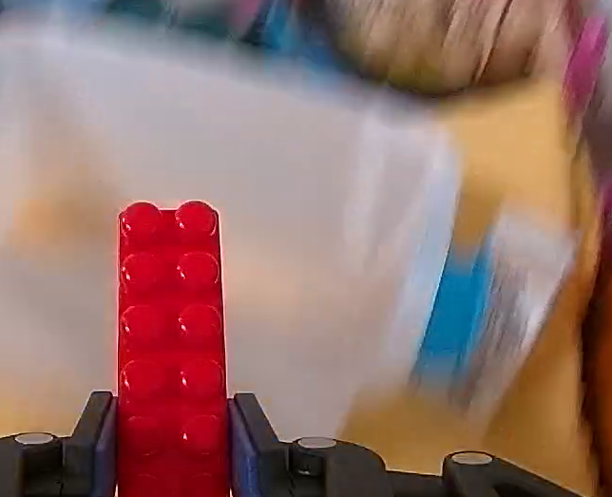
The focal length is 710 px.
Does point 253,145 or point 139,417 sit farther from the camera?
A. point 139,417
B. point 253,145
B
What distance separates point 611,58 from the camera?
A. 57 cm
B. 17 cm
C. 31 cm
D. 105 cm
A
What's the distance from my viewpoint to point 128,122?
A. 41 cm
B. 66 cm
A
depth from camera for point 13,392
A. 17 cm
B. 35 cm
B
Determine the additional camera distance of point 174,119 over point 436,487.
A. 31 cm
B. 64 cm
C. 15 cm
A
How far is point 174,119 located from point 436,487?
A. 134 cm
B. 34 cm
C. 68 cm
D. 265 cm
B
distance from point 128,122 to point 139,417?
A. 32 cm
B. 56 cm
A
